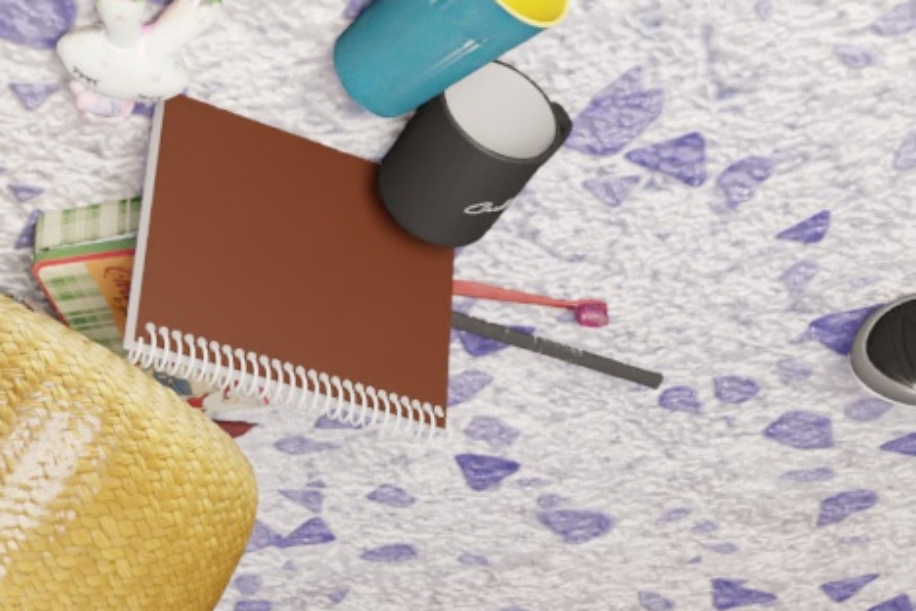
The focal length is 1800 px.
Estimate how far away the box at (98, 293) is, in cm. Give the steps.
Edges: (108, 201), (248, 426)
Actual size ≈ 17.8 cm
Size in the image = √((248 − 108)² + (426 − 201)²) = 265 px
Distance = focal length × actual size ÷ size in the image = 1800 × 17.8 ÷ 265 = 120.9 cm
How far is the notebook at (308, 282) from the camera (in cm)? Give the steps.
Edges: (163, 103), (443, 427)
Actual size ≈ 25.5 cm
Size in the image = √((443 − 163)² + (427 − 103)²) = 428 px
Distance = focal length × actual size ÷ size in the image = 1800 × 25.5 ÷ 428 = 107.2 cm
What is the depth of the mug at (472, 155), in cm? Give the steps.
Edges: (531, 79), (401, 229)
Actual size ≈ 11.9 cm
Size in the image = √((531 − 401)² + (229 − 79)²) = 198 px
Distance = focal length × actual size ÷ size in the image = 1800 × 11.9 ÷ 198 = 108.2 cm
